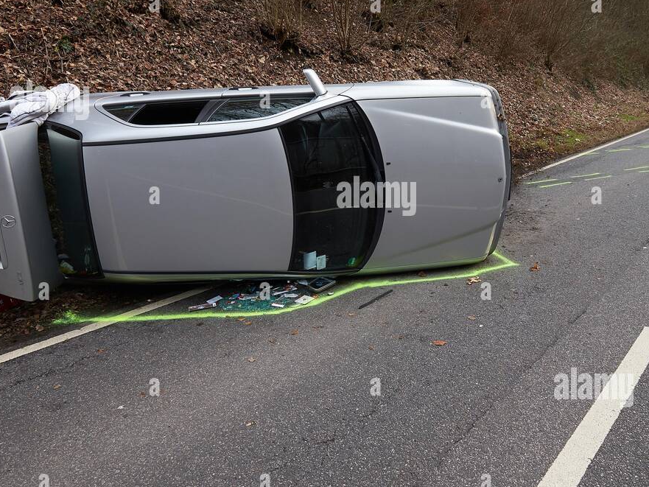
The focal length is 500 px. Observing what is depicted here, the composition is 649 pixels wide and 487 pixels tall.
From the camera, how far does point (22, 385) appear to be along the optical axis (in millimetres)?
3446

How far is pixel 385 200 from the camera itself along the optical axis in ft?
13.9

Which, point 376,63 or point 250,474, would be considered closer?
point 250,474

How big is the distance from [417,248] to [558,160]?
21.8 feet

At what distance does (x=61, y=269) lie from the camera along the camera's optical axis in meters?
4.30

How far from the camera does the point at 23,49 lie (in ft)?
23.4

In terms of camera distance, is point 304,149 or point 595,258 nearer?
point 304,149

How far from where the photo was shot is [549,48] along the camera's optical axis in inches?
674

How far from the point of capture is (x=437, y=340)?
3626 millimetres

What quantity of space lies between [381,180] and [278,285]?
1.34 metres

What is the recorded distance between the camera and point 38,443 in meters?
2.93

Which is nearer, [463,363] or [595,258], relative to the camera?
[463,363]

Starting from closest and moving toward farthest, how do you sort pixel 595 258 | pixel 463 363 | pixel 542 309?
1. pixel 463 363
2. pixel 542 309
3. pixel 595 258

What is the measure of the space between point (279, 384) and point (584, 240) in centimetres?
396

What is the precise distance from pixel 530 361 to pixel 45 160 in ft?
12.9

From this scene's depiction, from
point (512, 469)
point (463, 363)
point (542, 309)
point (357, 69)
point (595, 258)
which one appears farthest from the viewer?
point (357, 69)

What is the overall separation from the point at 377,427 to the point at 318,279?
196 centimetres

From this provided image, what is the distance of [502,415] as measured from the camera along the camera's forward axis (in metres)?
2.83

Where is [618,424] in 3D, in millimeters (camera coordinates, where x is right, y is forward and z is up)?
(1677, 2694, -1031)

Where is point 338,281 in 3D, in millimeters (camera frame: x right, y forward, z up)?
(143, 4627, -355)

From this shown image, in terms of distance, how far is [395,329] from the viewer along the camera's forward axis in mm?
3794

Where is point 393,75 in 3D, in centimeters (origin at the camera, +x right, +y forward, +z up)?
(168, 1171, 403)

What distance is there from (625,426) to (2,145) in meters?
4.48
